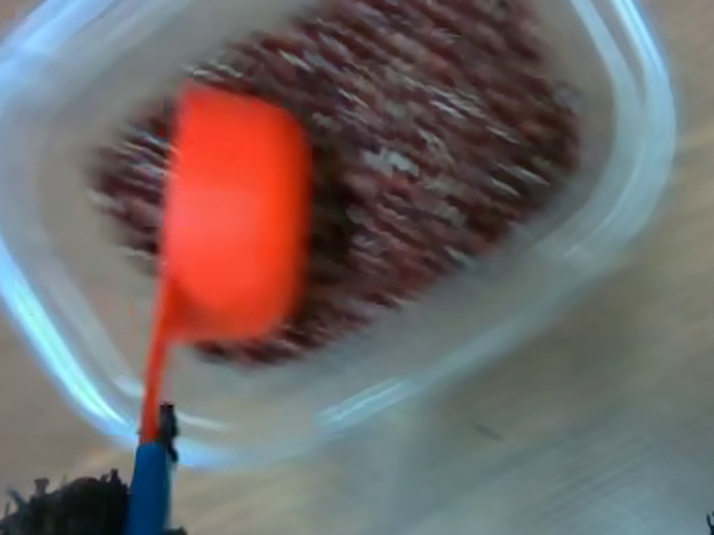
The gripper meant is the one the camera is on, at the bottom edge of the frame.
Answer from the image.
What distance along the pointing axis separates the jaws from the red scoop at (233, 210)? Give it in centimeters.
6.6
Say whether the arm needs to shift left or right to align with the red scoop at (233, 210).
left
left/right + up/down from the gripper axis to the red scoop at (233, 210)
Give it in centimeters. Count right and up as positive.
[-4.6, 2.9]
